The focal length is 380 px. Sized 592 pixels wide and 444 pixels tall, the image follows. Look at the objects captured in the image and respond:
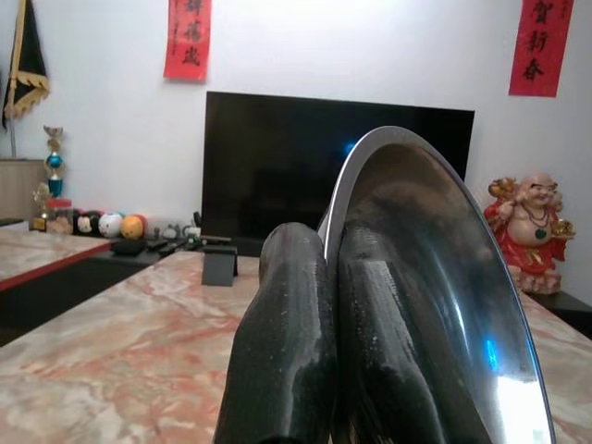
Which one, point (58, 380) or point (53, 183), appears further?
point (53, 183)

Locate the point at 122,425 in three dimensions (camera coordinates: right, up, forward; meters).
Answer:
(-0.172, -0.198, 0.358)

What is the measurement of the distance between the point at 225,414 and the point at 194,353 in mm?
484

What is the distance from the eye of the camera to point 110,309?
618mm

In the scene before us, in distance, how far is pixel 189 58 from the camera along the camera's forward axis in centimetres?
166.0

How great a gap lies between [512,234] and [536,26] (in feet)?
2.858

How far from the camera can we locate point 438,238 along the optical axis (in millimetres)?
218

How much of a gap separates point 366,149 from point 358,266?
0.194ft

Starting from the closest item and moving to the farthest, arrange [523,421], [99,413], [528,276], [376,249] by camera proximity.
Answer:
[376,249] < [523,421] < [99,413] < [528,276]

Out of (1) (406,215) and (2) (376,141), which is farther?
(1) (406,215)

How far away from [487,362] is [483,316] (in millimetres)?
26

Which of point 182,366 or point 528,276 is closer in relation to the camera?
point 182,366

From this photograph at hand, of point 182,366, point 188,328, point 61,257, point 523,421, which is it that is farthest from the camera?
point 61,257

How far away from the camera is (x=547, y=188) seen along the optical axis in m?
1.403

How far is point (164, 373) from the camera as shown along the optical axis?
0.449 meters

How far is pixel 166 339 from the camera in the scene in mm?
531

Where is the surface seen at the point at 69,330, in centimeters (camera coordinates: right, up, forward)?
(-33.6, -15.8, 53.8)

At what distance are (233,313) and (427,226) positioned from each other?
486 mm

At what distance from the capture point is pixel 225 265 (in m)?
0.779

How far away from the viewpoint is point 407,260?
20.6cm

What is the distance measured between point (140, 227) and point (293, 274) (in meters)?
1.776

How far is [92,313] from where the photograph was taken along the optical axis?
602mm

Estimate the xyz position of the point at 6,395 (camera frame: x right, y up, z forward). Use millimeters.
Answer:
(-310, -183, 391)
